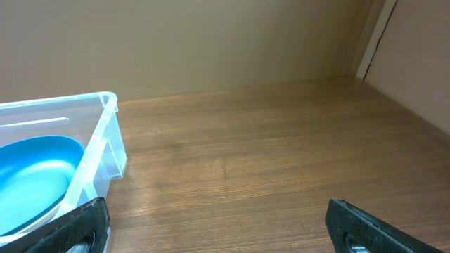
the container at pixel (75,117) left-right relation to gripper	left
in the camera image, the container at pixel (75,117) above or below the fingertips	above
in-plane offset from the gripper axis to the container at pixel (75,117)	left 27.3cm, down 8.7cm
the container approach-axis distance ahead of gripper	31.1cm
